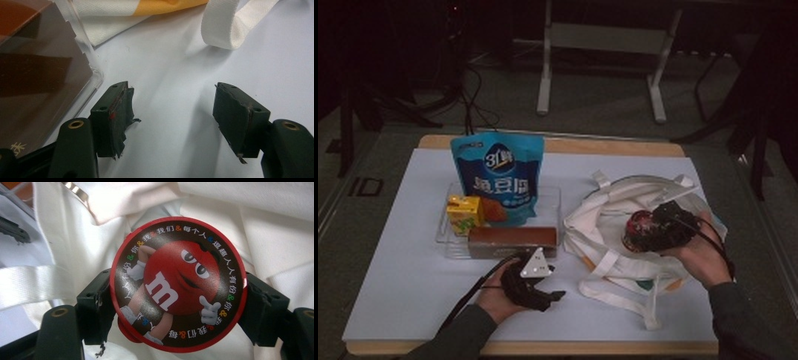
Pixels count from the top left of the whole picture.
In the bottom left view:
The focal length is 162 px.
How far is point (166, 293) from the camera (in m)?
0.080
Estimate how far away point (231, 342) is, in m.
0.175
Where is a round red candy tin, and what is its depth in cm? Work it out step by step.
Pixel: (177, 284)
Endpoints: (110, 284), (246, 284)
Size in pixels = 246 − 110 = 136 px
Actual size ≈ 6.7 cm
Distance = focal length × actual size ÷ size in pixels = 162 × 6.7 ÷ 136 = 8.0 cm
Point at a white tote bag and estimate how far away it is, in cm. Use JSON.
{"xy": [281, 240], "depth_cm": 14.8}
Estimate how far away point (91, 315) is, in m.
0.070
